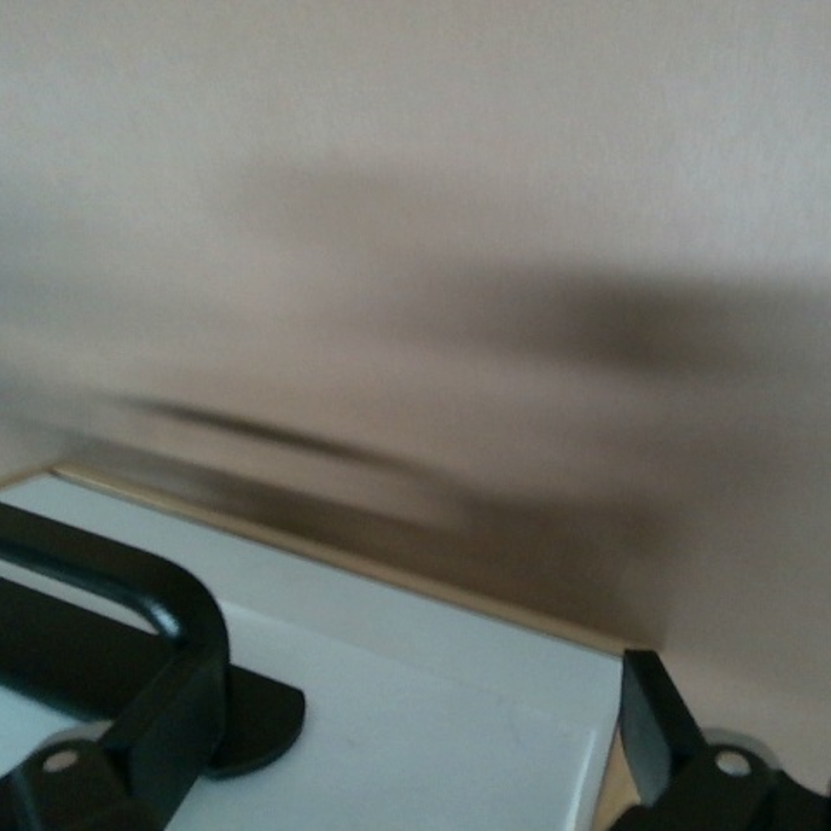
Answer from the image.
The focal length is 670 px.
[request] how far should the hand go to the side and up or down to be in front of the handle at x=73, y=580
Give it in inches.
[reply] 3.7 in to the left; 0.7 in up
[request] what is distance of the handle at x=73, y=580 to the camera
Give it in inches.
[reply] 6.8 in
